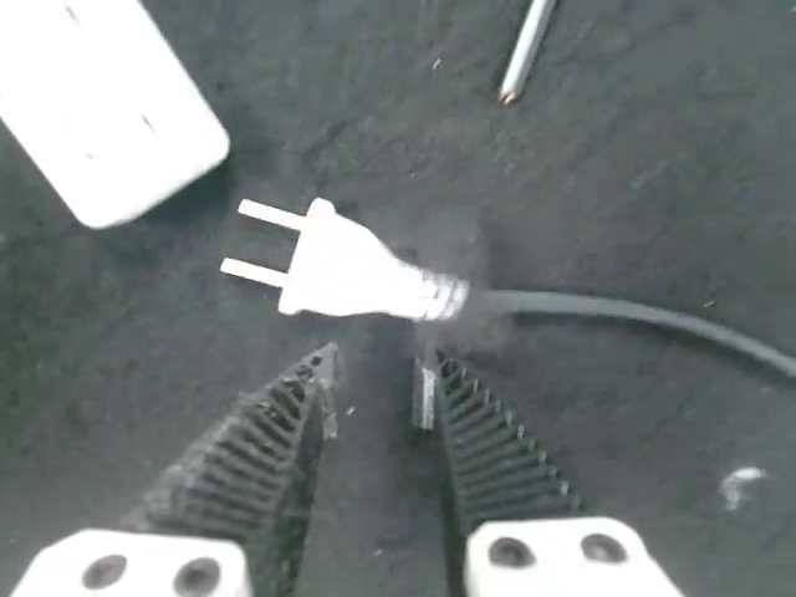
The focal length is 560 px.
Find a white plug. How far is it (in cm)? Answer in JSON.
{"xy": [343, 273], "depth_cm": 13.0}
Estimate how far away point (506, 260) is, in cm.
13.5
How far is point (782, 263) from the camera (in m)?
0.14
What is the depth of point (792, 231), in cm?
14.1
